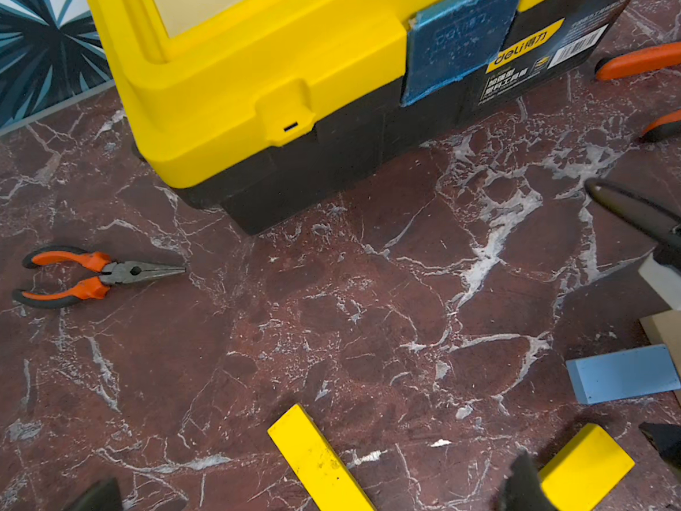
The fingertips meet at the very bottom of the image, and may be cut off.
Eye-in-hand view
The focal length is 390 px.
> how far sideways is the light-blue block at (628,373) from the tool tip
Answer in cm. Leave out the unit. Use signs: + is right.
+22.1
> Tell me whether the jaws would still fall short of the light-blue block at (628,373) once pushed 34 centimetres along their axis. Return a boolean.
False
